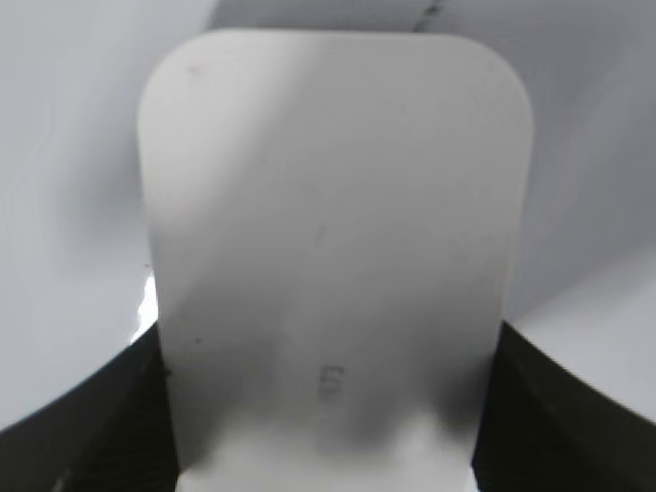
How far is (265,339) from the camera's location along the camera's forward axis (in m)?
0.087

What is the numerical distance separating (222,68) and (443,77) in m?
0.032

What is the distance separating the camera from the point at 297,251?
0.082 m

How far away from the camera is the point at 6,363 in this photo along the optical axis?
14.1cm

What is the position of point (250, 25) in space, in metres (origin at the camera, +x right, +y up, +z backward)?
(-0.016, 0.040, -0.100)

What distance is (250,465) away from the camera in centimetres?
9.6

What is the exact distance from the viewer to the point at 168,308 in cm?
8.6

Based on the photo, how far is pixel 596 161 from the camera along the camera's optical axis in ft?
0.371

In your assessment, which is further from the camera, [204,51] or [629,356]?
[629,356]

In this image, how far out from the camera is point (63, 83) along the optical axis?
107 millimetres

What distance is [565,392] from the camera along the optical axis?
0.079m

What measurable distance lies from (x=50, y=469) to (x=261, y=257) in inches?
1.55

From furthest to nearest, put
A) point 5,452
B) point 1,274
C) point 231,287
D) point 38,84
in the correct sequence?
point 1,274 > point 38,84 > point 231,287 > point 5,452

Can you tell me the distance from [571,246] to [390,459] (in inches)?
2.62

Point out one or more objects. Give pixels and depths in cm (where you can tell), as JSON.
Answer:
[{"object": "eraser", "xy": [328, 257], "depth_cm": 8.2}, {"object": "short black stroke", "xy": [431, 13]}]

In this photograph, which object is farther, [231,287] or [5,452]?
[231,287]

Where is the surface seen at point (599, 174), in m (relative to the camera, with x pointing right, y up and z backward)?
(0.061, 0.012, -0.114)

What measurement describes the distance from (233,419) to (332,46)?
67 millimetres
